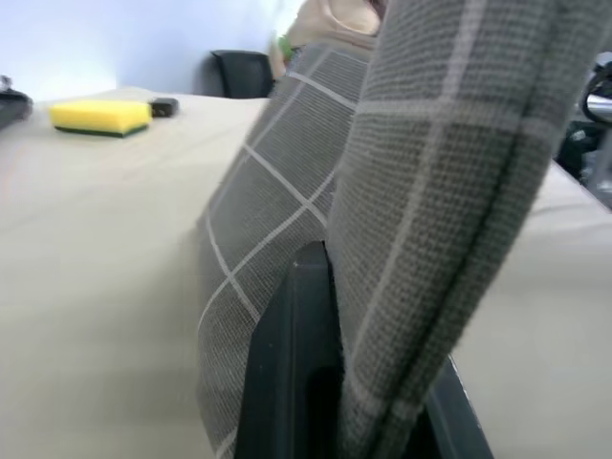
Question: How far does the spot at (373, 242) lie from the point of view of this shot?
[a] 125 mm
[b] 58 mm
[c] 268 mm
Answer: [b]

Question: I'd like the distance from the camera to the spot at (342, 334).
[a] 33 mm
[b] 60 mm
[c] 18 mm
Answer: [b]

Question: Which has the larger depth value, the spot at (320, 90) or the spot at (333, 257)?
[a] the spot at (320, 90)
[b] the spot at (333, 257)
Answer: [a]

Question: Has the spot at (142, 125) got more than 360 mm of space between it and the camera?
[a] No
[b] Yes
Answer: [b]

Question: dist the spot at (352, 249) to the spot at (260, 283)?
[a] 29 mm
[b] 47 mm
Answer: [b]

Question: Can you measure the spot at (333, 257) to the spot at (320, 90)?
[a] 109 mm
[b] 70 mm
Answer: [b]

